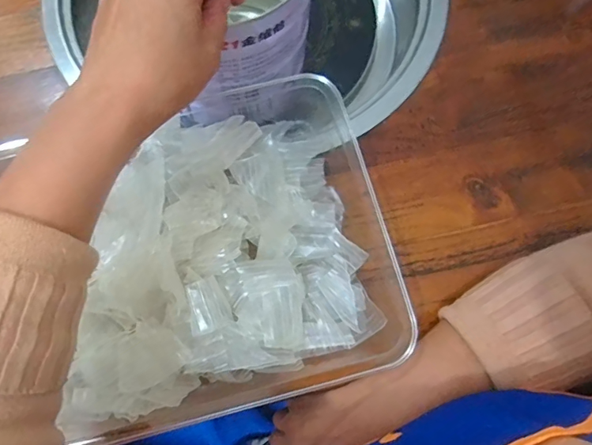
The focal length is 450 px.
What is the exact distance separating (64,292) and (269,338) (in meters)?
0.149

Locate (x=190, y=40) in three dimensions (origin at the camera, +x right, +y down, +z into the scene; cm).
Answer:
(-5.5, -9.4, 23.6)

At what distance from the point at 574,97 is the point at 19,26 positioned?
0.530m

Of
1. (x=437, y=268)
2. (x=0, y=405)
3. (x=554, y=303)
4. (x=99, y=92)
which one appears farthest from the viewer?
(x=437, y=268)

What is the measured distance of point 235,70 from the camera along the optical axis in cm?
34.5

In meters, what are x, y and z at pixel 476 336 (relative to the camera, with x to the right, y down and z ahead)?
(0.124, 0.080, 0.318)

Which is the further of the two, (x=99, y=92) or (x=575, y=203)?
(x=575, y=203)

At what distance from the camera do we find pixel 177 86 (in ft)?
0.772

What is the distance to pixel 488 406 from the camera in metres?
0.285

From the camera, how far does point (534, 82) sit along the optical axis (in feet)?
1.450

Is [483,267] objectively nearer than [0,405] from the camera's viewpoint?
No

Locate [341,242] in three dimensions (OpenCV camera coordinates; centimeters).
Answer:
(3.4, 1.6, 34.9)

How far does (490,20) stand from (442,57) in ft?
0.211

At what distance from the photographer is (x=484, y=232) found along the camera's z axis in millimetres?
395

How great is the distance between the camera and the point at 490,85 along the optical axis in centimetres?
43.8

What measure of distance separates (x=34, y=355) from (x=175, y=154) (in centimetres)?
19.9

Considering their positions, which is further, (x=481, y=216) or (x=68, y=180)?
(x=481, y=216)

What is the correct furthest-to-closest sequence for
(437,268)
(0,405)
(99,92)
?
(437,268) → (99,92) → (0,405)

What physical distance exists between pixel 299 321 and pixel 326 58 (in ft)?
0.980

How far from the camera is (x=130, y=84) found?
220 millimetres

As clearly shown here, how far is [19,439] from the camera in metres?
0.187

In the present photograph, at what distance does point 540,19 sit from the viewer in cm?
46.4

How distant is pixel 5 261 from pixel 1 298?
0.016m
